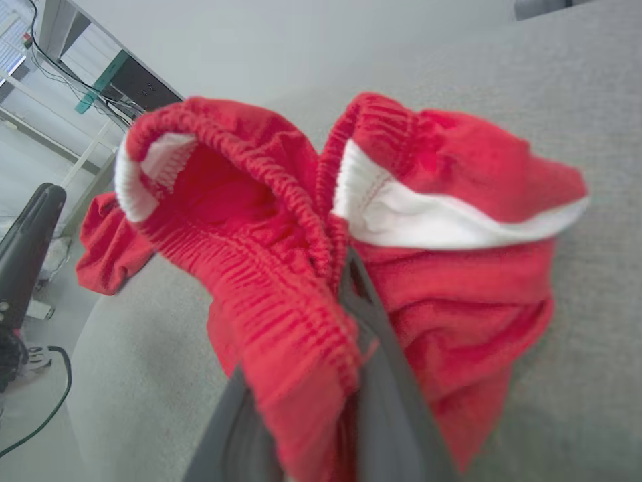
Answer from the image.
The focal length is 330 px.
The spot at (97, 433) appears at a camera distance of 31 centimeters.
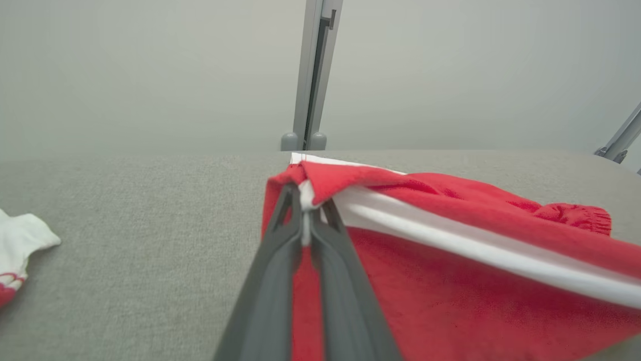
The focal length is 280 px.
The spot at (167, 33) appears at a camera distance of 45 centimeters.
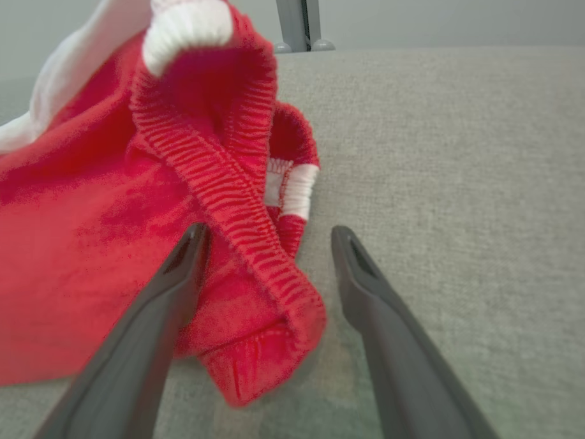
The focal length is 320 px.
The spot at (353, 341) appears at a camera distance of 10 centimeters.
